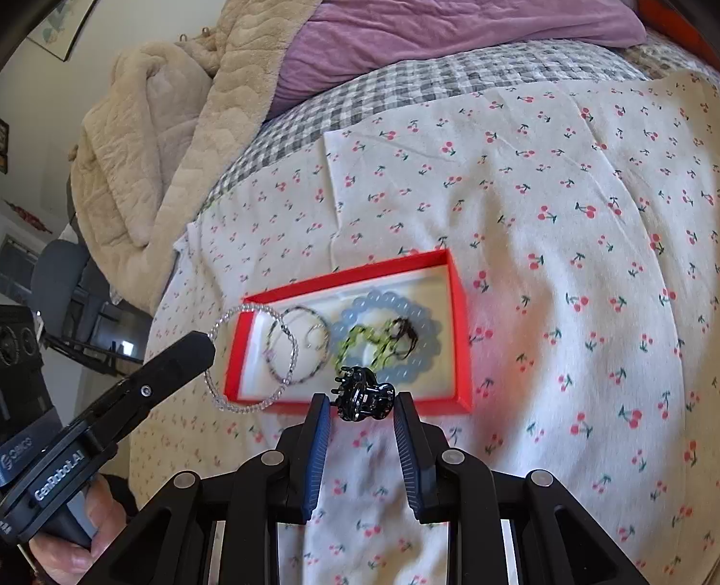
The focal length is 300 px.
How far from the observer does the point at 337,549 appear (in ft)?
0.525

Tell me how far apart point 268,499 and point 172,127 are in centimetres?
87.3

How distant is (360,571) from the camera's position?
14.3 cm

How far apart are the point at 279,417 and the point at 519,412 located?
19.6cm

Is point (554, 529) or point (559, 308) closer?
point (554, 529)

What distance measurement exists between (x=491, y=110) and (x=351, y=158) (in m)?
0.163

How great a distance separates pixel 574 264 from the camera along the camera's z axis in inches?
6.73

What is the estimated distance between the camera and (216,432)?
266 mm

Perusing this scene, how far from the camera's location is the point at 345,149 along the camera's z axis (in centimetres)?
31.3

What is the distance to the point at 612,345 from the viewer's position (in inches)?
5.37

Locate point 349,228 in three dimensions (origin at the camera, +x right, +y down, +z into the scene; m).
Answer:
(-0.011, -0.064, 0.293)

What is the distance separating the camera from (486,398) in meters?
0.168

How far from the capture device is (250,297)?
9.73 inches

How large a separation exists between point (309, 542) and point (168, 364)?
18.0 centimetres

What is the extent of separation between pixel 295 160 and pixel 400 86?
17.2 cm

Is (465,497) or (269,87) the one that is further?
(269,87)

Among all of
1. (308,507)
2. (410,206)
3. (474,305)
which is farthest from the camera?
(410,206)

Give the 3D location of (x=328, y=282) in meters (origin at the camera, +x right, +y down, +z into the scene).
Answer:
(-0.023, -0.007, 0.216)

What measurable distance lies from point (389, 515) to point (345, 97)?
498 millimetres

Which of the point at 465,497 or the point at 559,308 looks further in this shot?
the point at 559,308

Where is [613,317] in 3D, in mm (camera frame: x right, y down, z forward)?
(166, 11, 142)

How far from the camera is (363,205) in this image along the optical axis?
300 millimetres

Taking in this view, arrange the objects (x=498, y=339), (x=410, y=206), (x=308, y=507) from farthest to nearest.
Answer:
1. (x=410, y=206)
2. (x=498, y=339)
3. (x=308, y=507)
